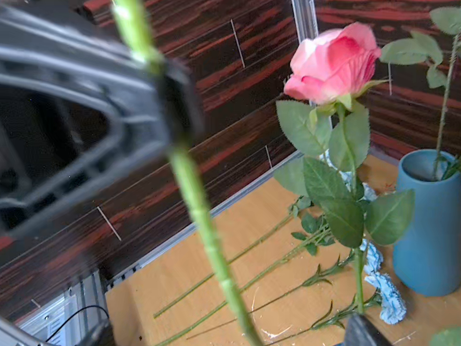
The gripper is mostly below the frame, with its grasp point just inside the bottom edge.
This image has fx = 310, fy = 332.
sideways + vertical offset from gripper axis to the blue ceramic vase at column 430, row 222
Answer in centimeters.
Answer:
Right 28.4 cm, down 18.4 cm
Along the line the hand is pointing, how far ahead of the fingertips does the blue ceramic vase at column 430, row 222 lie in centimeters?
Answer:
29.1 cm
